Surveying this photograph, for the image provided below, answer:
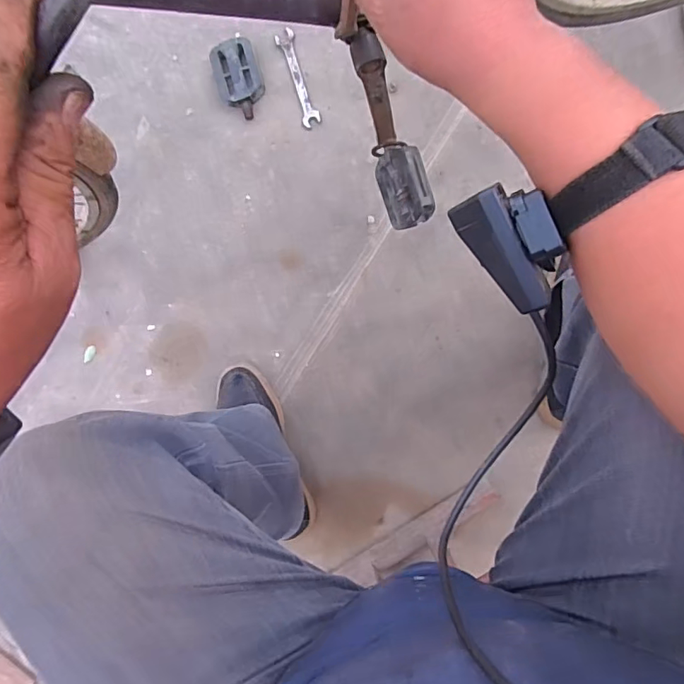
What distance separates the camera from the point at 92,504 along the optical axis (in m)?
0.343

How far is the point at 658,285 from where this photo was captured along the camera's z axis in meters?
0.223

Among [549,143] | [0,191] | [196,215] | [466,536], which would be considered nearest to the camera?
[0,191]

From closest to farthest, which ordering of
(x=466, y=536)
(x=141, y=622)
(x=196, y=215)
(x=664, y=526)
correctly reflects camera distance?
(x=664, y=526) → (x=141, y=622) → (x=466, y=536) → (x=196, y=215)

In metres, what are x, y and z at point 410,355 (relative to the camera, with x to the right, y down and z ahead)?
(0.104, 0.020, 0.771)

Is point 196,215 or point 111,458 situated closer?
point 111,458

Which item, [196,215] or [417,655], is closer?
[417,655]

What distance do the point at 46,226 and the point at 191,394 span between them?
67.3 centimetres

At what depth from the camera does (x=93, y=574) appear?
1.102 feet

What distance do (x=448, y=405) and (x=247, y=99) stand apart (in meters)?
0.554

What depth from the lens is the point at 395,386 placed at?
0.778m

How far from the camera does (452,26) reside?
248 millimetres

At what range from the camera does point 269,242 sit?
78.5 cm

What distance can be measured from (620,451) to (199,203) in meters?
0.688

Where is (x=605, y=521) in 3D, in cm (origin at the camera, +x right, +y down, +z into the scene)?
(15.7, 10.7, 30.3)

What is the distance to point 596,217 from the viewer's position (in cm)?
23.8

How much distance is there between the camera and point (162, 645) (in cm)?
33.8

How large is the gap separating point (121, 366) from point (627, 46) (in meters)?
0.886

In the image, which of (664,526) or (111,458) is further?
(111,458)

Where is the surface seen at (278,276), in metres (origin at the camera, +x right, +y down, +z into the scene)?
(-0.099, -0.101, 0.785)

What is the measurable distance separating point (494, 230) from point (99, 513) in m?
0.308

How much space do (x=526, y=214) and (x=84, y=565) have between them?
346mm

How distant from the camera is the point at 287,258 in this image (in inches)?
30.74
